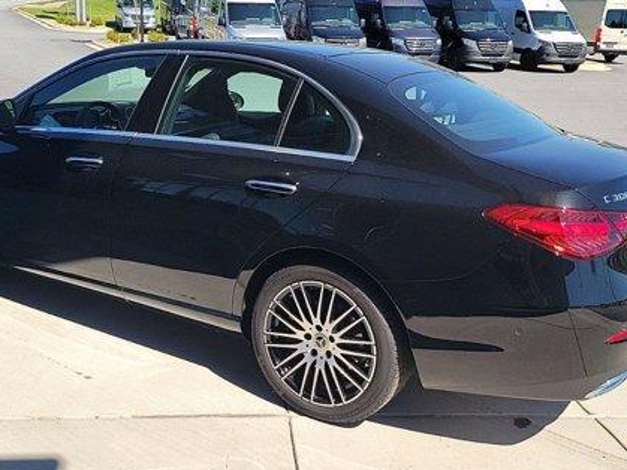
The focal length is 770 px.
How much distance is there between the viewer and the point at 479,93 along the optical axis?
405 centimetres

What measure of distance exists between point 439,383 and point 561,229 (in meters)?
0.80

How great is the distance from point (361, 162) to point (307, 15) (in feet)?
74.0

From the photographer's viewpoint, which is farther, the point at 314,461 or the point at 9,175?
the point at 9,175

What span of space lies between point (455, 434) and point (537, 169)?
122cm

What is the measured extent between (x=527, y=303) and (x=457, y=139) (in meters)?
0.73

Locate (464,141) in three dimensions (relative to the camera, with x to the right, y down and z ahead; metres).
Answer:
(0.63, -0.39, 3.24)

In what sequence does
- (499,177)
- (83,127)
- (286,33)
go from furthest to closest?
(286,33) → (83,127) → (499,177)

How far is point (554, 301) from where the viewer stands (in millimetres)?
2913

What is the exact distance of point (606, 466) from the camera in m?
3.31

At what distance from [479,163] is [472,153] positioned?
3.0 inches

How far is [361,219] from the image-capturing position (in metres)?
3.16

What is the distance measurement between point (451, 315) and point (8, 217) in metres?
2.60

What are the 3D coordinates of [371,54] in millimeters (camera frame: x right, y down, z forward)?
(305, -944, 4020)

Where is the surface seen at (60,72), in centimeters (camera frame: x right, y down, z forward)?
(-143, -92, 424)

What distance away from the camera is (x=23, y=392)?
3.57 metres

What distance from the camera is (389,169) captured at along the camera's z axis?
10.4ft

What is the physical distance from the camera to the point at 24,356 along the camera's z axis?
3922 mm

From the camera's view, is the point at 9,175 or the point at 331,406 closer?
the point at 331,406

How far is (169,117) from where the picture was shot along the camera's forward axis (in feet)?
12.6

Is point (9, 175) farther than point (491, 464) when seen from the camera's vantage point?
Yes

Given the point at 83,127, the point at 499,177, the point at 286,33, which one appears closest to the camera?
the point at 499,177

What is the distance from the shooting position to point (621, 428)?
362 centimetres
